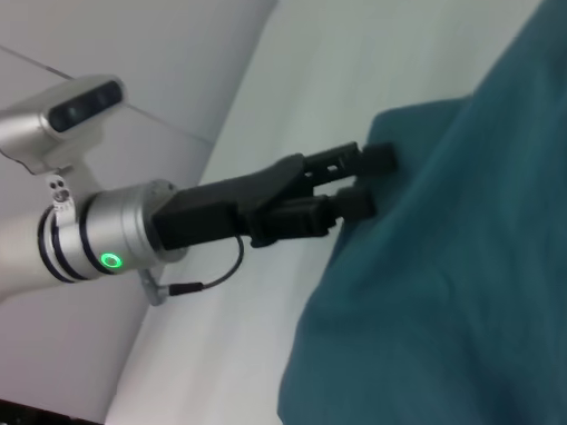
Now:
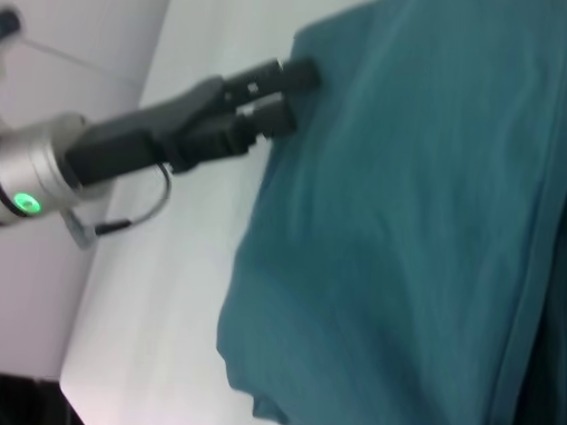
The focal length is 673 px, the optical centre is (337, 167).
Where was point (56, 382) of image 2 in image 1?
[99, 423]
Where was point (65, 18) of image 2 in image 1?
[149, 78]
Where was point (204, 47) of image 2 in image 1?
[277, 118]
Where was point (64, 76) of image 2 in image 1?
[141, 132]
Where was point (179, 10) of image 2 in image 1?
[256, 79]
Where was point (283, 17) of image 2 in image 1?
[358, 100]
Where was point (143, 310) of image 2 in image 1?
[195, 369]
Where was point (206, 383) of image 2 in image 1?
out of view
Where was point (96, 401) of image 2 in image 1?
out of view
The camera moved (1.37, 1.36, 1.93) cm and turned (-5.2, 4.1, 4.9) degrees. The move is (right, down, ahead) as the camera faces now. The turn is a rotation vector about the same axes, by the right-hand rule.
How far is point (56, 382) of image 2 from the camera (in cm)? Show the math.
Match in image 1: (99, 423)
Lens distortion: small
Without the rotation = (99, 423) rotated by (5.2, -4.1, -4.9) degrees = (72, 382)
Disparity in x = 72 - 56 = 16 px
Pixels from centre = 72 - 337 = -265 px
Depth = (focal length · move right - pixels from centre · move ahead) / disparity = (673 · 1.37 - (-265) · 1.93) / 16 = (922.01 - (-511.45)) / 16 = 1433.46 / 16 = 89.6 cm
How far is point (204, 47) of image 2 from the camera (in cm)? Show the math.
Match in image 1: (277, 118)
Lens distortion: small
Without the rotation = (277, 118) rotated by (5.2, -4.1, -4.9) degrees = (220, 63)
Disparity in x = 220 - 204 = 16 px
Pixels from centre = 220 - 337 = -117 px
Depth = (focal length · move right - pixels from centre · move ahead) / disparity = (673 · 1.37 - (-117) · 1.93) / 16 = (922.01 - (-225.81)) / 16 = 1147.82 / 16 = 71.7 cm
